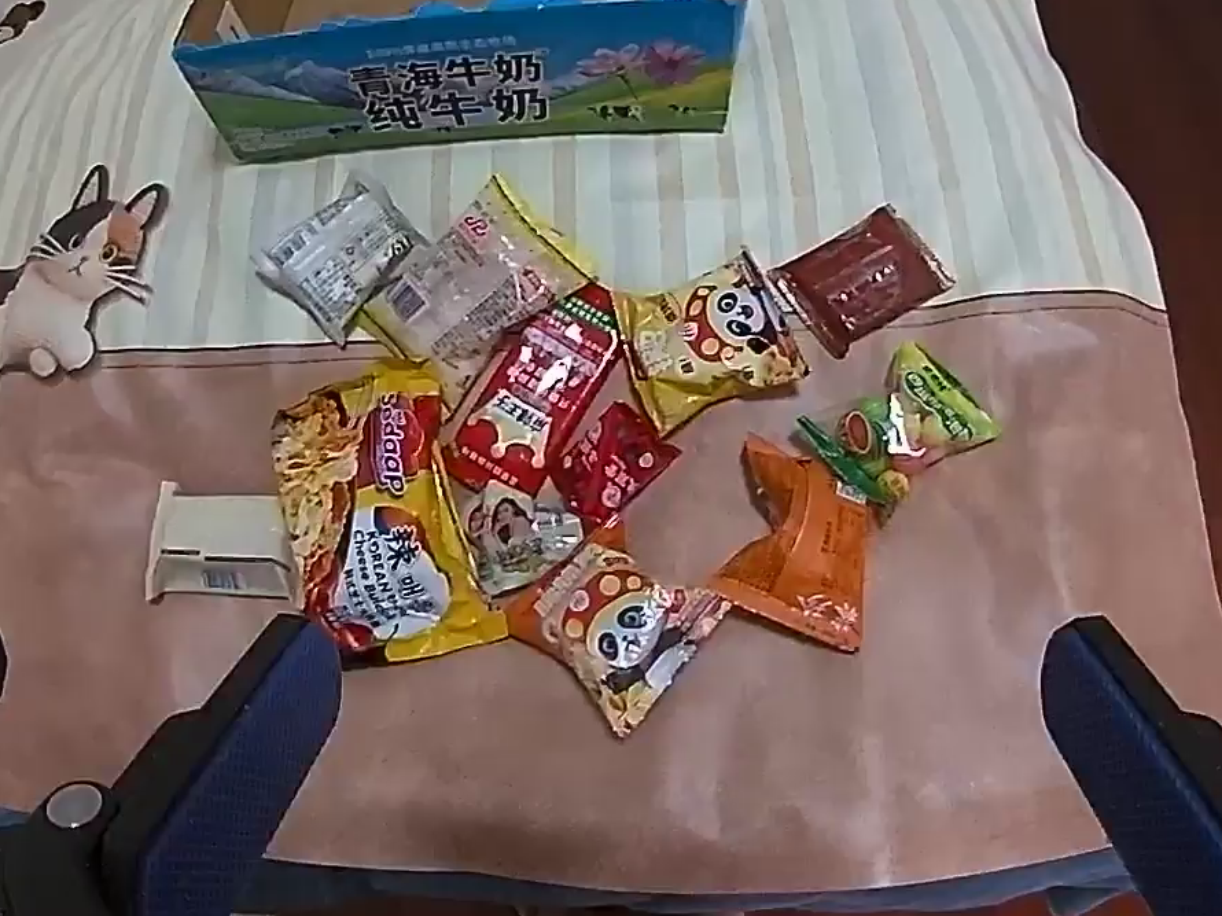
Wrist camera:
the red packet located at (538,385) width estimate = 6.0 cm.
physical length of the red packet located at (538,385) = 13.4 cm.
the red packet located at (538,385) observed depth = 46.1 cm.
